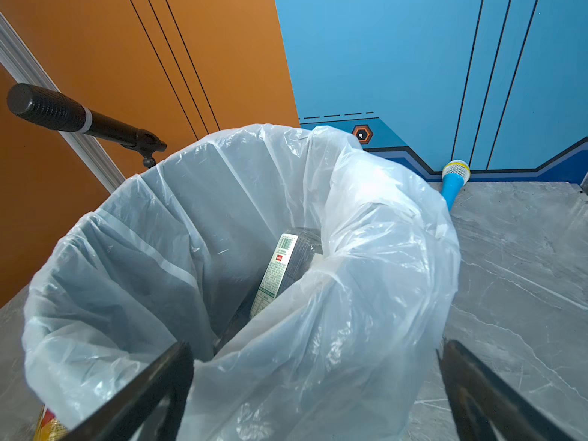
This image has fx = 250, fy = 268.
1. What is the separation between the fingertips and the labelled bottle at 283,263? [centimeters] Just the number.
20.0
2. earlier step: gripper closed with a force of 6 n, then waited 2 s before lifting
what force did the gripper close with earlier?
6 n
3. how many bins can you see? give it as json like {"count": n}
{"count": 1}
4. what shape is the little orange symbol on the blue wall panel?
a hexagon
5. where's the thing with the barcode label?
inside the lined bin
